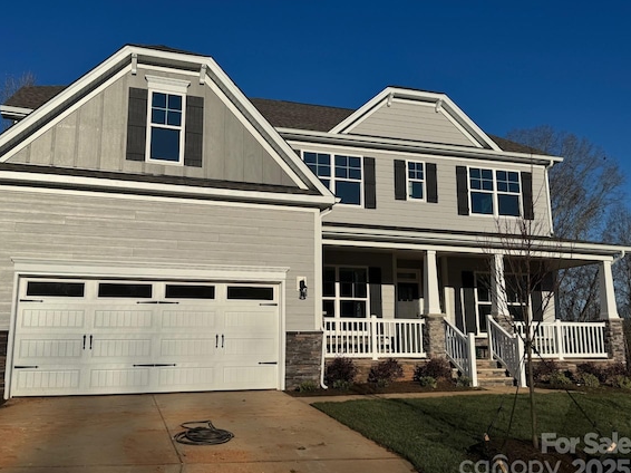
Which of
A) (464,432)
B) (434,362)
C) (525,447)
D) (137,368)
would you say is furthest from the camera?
(434,362)

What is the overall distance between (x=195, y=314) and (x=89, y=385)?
7.60 ft

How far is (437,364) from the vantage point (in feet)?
43.6

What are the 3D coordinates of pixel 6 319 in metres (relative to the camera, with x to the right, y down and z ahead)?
(-5.52, 1.48, 9.91)

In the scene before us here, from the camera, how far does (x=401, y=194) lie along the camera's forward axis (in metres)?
16.7

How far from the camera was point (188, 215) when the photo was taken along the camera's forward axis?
11413mm

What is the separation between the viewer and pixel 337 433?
765cm

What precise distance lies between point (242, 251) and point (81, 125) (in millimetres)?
4130

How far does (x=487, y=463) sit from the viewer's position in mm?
6129

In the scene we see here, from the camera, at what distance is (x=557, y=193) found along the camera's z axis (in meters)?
31.3

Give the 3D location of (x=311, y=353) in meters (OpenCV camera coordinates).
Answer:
(-0.08, 2.43, 11.80)

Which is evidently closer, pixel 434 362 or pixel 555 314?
pixel 434 362

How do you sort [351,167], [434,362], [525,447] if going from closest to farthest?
[525,447] < [434,362] < [351,167]

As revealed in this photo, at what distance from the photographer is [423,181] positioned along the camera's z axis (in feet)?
55.8

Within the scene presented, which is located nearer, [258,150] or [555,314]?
[258,150]

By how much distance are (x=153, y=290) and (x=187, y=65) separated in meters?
5.03

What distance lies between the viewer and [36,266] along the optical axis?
10.1 meters

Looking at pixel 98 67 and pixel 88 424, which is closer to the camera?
pixel 88 424

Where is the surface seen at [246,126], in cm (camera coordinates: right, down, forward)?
(-151, -242, 1237)

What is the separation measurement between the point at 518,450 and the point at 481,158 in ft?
40.6

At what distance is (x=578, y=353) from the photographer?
15.0 meters

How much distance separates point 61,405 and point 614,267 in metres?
30.5

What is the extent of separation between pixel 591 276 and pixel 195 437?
98.8ft
